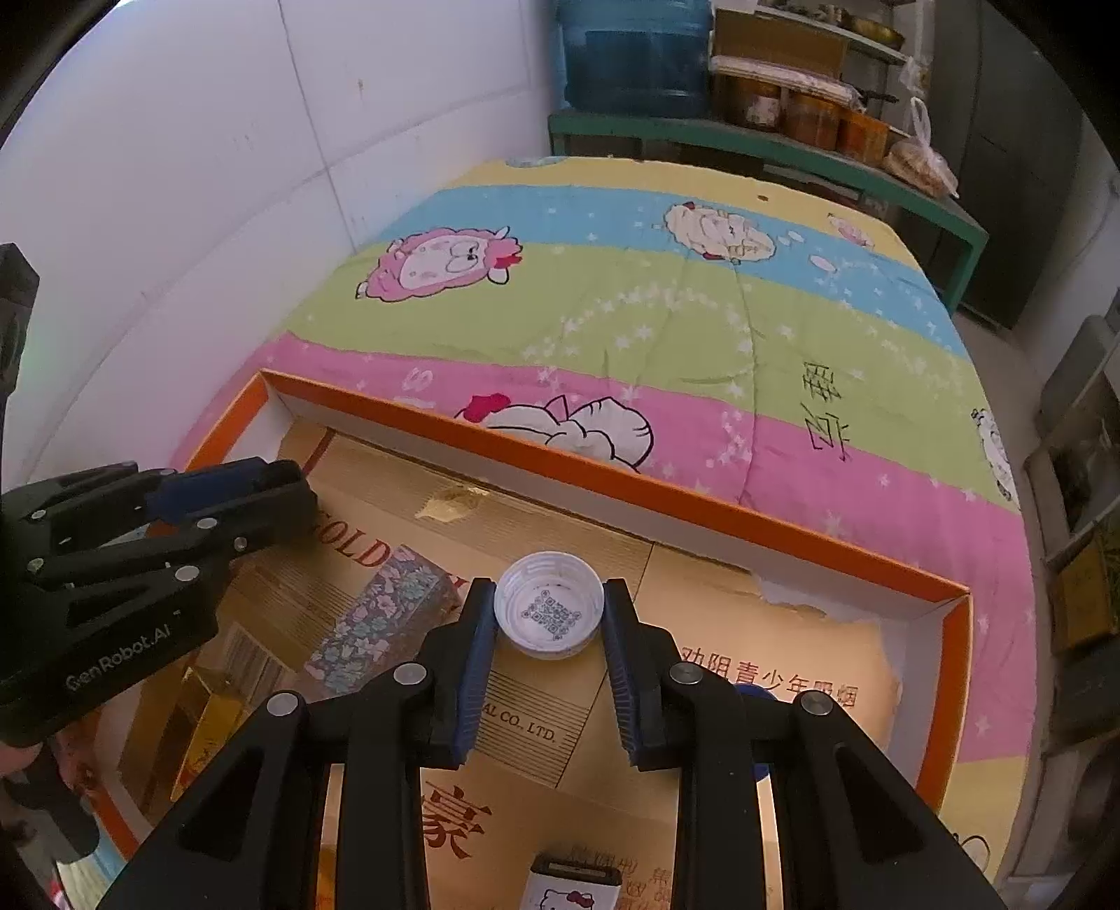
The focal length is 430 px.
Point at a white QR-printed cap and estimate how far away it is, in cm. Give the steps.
Position in the image: (550, 595)
Edges: (549, 551), (549, 659)
Size in pixels = 659 - 551 = 108 px
Actual size ~ 3.1 cm
Distance = focal length * actual size / size in pixels = 430 * 3.1 / 108 = 12.3 cm
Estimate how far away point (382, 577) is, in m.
0.12
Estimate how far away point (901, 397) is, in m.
0.17
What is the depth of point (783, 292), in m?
0.22
